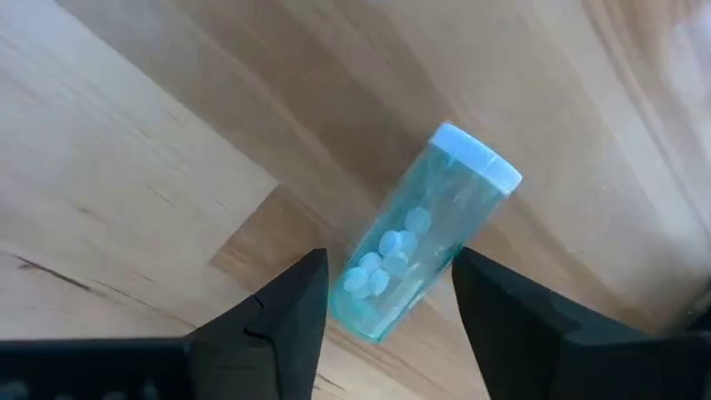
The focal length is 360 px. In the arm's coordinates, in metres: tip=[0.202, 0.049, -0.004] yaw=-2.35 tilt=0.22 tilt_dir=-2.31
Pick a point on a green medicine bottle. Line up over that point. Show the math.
Green medicine bottle: at (428, 232)
Spot straight below the gripper: (398, 261)
Gap right in the picture ≈ 0.005 m
Gap up in the picture ≈ 0.015 m
Picture right, in the arm's axes = (cos(yaw), sin(yaw)) = (cos(-2.35), sin(-2.35)) = (-0.703, -0.711)
Picture up, in the arm's axes = (-sin(yaw), cos(yaw)) = (0.711, -0.703)
Move = gap right × picture right + gap up × picture up = 0.005 × (-0.703, -0.711) + 0.015 × (0.711, -0.703) = (0.007, -0.014) m
Target = tip + move = (0.202, 0.049) + (0.007, -0.014) = (0.209, 0.035) m
Distance to move = √(0.007² + (-0.014)²) = 0.016 m
Lined up to begin with (within 0.02 m)? 0.016 < 0.02, so yes
